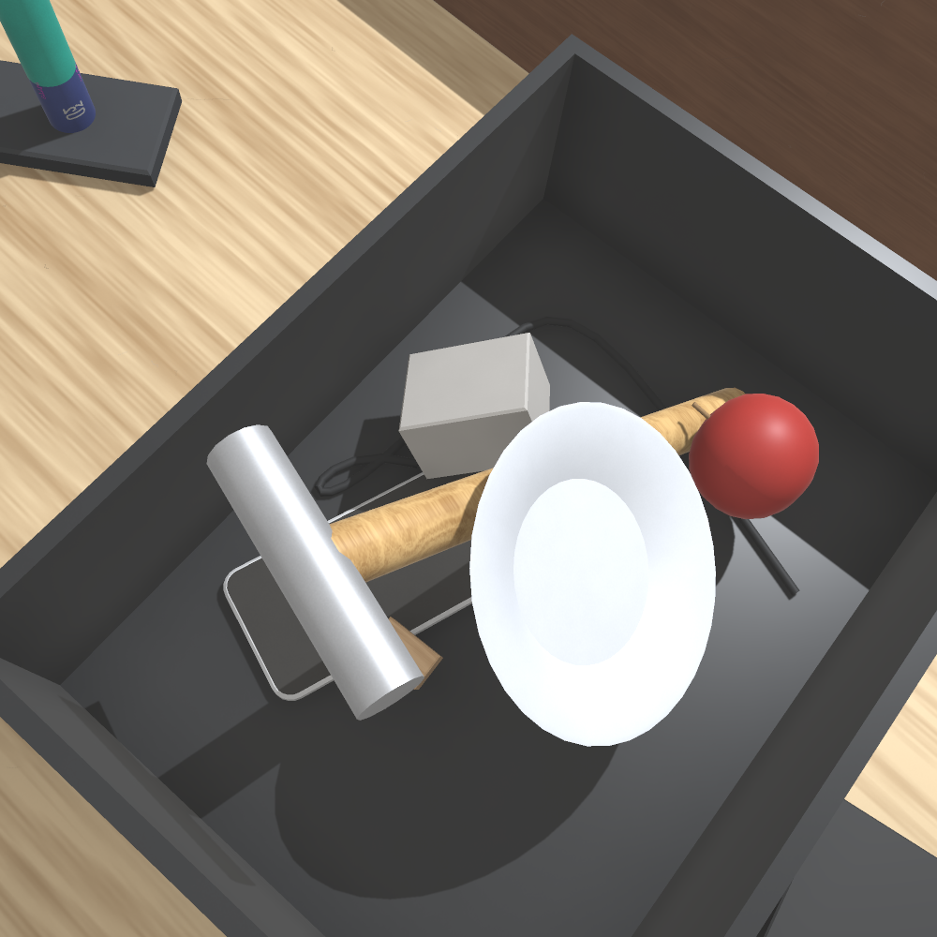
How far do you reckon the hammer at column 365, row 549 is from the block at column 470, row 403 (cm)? 13.6 cm.
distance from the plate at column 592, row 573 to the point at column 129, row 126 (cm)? 38.9 cm.
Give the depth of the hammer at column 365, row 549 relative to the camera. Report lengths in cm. 35.3 cm.
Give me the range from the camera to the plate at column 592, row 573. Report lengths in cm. 42.2 cm.
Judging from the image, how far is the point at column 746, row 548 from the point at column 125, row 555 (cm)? 31.3 cm.
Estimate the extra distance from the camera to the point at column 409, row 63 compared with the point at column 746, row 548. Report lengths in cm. 10.6 cm.
